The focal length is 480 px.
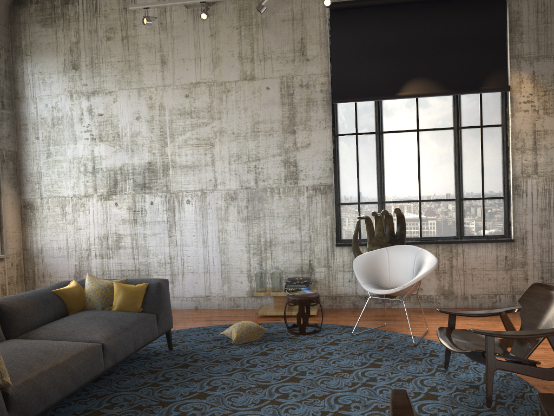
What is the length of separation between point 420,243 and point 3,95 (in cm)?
690

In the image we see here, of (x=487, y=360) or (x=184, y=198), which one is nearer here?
(x=487, y=360)

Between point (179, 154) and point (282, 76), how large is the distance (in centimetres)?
198

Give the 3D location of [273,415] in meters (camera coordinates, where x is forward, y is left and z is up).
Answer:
(3.60, 0.03, -1.44)

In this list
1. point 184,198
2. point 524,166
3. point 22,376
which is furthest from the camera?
point 184,198

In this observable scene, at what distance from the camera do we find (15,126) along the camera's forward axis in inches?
311

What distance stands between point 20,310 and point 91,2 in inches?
215

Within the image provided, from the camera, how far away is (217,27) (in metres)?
7.34

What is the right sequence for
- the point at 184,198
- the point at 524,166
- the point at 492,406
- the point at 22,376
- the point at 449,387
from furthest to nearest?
1. the point at 184,198
2. the point at 524,166
3. the point at 449,387
4. the point at 492,406
5. the point at 22,376

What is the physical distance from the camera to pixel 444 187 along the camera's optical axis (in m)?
7.03

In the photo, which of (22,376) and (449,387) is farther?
(449,387)

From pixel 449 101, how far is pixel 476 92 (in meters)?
0.40

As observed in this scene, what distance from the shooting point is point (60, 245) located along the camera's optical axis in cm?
787

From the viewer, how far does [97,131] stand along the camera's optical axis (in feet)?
25.3

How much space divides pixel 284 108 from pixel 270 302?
9.73 ft

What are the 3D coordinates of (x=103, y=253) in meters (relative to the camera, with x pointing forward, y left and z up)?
(7.76, 2.82, -0.48)

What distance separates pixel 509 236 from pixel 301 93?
3.68m

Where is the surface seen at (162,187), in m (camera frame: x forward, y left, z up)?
(7.57, 1.82, 0.57)

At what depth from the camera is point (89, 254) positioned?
7.81 metres

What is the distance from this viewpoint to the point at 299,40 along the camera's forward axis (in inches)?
282

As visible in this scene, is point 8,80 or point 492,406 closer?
point 492,406

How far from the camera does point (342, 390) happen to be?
4037 mm

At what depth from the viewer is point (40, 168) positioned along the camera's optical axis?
25.8 ft
